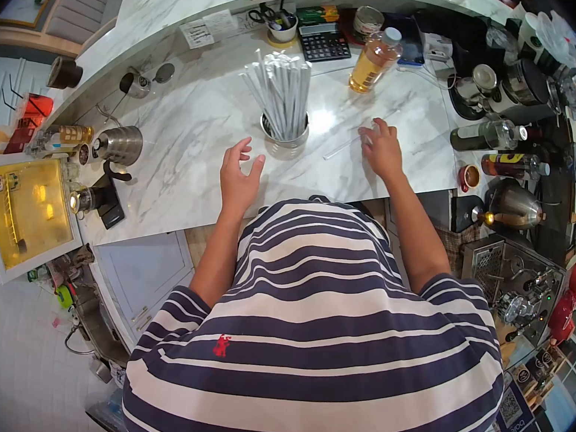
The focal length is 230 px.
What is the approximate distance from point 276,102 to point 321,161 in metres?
0.209

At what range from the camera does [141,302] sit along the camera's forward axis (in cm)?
90.0

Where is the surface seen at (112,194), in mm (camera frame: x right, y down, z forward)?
(-603, -82, 619)

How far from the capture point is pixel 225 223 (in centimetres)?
43.2

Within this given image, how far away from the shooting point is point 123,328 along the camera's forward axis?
2.553ft

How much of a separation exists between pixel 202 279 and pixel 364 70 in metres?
0.552

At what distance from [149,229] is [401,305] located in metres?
0.729

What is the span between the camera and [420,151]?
0.543m

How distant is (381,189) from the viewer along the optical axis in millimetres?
571

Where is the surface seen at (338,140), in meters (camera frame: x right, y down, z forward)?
(0.132, -0.197, 0.561)

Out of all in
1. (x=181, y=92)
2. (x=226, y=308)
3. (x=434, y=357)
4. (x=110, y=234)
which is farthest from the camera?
(x=110, y=234)

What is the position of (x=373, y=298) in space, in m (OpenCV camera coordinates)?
(0.089, 0.084, 0.215)

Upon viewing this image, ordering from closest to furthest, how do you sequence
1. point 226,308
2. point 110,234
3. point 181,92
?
point 226,308
point 181,92
point 110,234

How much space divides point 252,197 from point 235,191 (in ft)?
0.110

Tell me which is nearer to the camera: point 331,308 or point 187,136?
point 331,308

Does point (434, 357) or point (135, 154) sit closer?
point (434, 357)

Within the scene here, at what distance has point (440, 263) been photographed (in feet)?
1.050

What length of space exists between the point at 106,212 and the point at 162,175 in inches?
11.58

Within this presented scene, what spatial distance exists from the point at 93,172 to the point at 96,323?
0.953 metres

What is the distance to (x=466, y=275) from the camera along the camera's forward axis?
51.5cm

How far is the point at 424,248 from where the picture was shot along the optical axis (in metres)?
0.341

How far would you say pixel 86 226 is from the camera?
67.5cm

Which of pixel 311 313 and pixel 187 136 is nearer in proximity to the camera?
pixel 311 313
